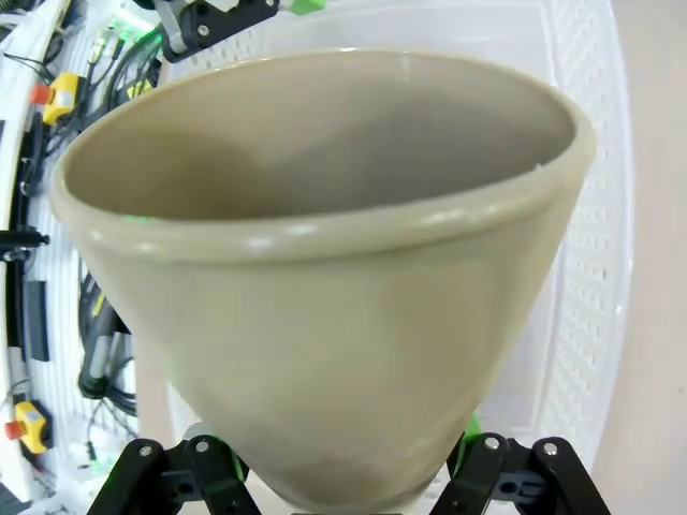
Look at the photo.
Depth-wise, of the spot at (128, 371) and the spot at (640, 132), the nearer is the spot at (640, 132).
Between the spot at (534, 484) and the spot at (501, 19), the nearer to the camera turns out to be the spot at (534, 484).
Of the spot at (644, 450) and the spot at (500, 25), nearest the camera position is the spot at (644, 450).
The straight-line distance between the spot at (128, 371) and the spot at (644, 450) is 59.5 cm.
The distance between the lens and the spot at (542, 398) is 20.3 cm.
In the real scene, the spot at (500, 25) and the spot at (542, 398) are separated by 24.5 cm, point to point.
